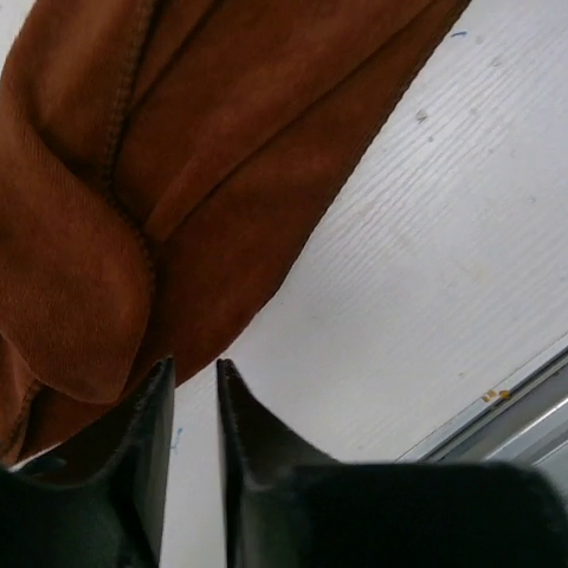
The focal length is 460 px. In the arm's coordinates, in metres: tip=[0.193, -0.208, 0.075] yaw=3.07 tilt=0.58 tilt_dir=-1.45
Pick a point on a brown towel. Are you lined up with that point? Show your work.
Brown towel: pixel (162, 162)
Where the gripper would land: (217, 307)
Gap right in the image ≈ -0.023 m
Gap up in the image ≈ 0.063 m
Image right, in the arm's axes = (cos(yaw), sin(yaw)) = (cos(3.07), sin(3.07)) = (-0.997, 0.072)
Image up, in the arm's axes = (-sin(yaw), cos(yaw)) = (-0.072, -0.997)
Move = gap right × image right + gap up × image up = -0.023 × (-0.997, 0.072) + 0.063 × (-0.072, -0.997) = (0.018, -0.064) m
New position = tip + move = (0.193, -0.208) + (0.018, -0.064) = (0.211, -0.272) m
Length of the move = √(0.018² + (-0.064)²) = 0.066 m
Lined up (within 0.02 m)? 0.066 ≥ 0.02, so no
